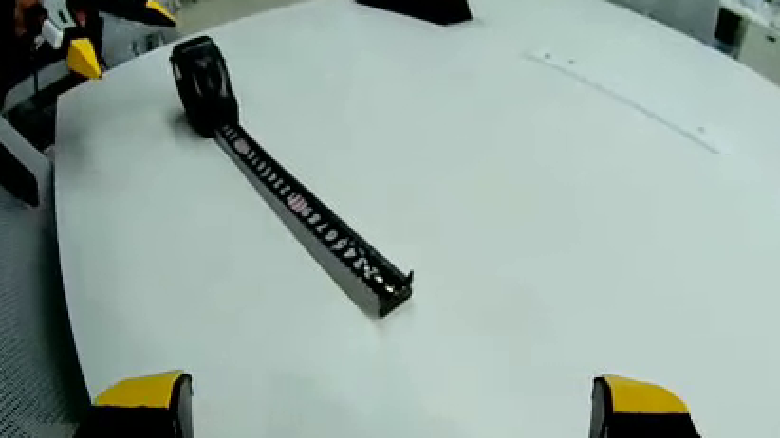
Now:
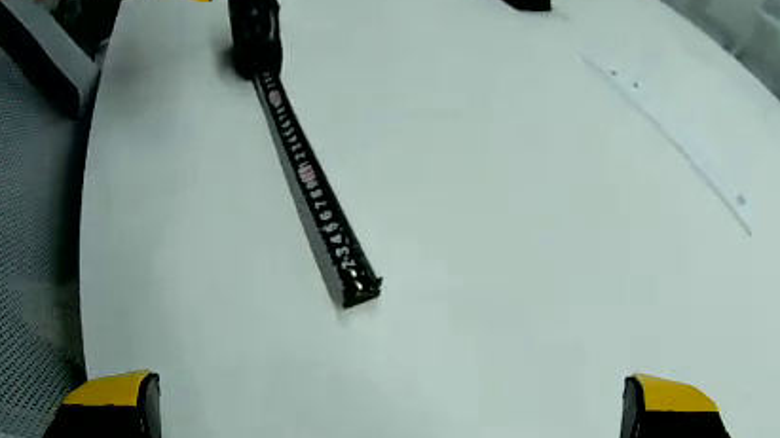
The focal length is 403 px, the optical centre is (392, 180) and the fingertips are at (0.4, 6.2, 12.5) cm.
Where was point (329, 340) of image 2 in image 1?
[366, 350]
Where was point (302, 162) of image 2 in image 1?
[289, 194]
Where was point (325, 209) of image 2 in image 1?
[328, 230]
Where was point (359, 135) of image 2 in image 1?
[336, 160]
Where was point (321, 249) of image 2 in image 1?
[337, 265]
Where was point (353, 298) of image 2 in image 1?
[389, 303]
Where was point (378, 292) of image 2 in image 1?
[410, 291]
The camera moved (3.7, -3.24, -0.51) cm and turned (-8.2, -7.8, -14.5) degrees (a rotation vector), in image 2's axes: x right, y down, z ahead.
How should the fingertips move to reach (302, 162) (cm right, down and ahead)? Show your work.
Same point in image 1: (289, 194)
Lens distortion: small
Corrected for the turn = (289, 194) rotated by (8.2, 7.8, 14.5) degrees = (352, 118)
Shift in x = 352 - 302 = 50 px
Pixels from centre = 352 - 392 = -40 px
Depth = (focal length · move right - pixels from centre · move ahead) / shift = (403 · 3.7 - (-40) · (-0.51)) / 50 = (1491.1 - 20.4) / 50 = 1470.7 / 50 = 29.4 cm
Right of the camera ≈ -6.7 cm
Down from the camera ≈ -1.4 cm
From the fingertips = (right, down, depth) - fingertips = (-6.7, -1.4, 29.4) - (0.4, 6.2, 12.5) = (-7.1, -7.6, 16.9) cm
Would the fingertips close on that exact spot? no
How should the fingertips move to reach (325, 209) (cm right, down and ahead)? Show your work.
Same point in image 1: (328, 230)
Lens distortion: small
Corrected for the turn = (328, 230) rotated by (8.2, 7.8, 14.5) degrees = (380, 162)
Shift in x = 380 - 325 = 55 px
Pixels from centre = 380 - 392 = -12 px
Depth = (focal length · move right - pixels from centre · move ahead) / shift = (403 · 3.7 - (-12) · (-0.51)) / 55 = (1491.1 - 6.12) / 55 = 1484.98 / 55 = 27.0 cm
Right of the camera = (x - centre x) · depth / focal length = (325 - 392) · 27.0 / 403 = -4.5 cm
Down from the camera = (y - centre y) · depth / focal length = (209 - 180) · 27.0 / 403 = 1.9 cm
From the fingertips = (right, down, depth) - fingertips = (-4.5, 1.9, 27.0) - (0.4, 6.2, 12.5) = (-4.9, -4.3, 14.5) cm
Would the fingertips close on that exact spot? no
